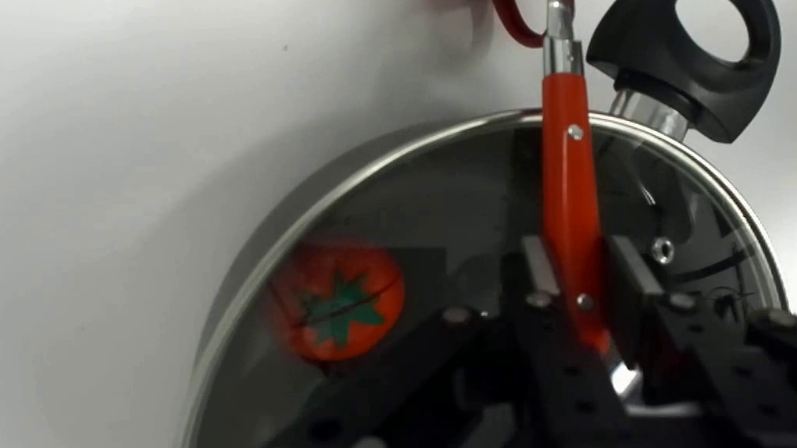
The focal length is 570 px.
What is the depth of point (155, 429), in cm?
26.1
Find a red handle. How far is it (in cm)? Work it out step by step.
Pixel: (573, 238)
Opposite edges: (543, 216), (597, 211)
Size in pixels = √((597 − 543)² + (216 − 211)²) = 54 px
Actual size ≈ 1.6 cm
Distance from the camera = focal length × actual size ÷ size in pixels = 570 × 1.6 ÷ 54 = 16.9 cm
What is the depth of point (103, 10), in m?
0.235
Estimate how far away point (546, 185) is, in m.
0.176
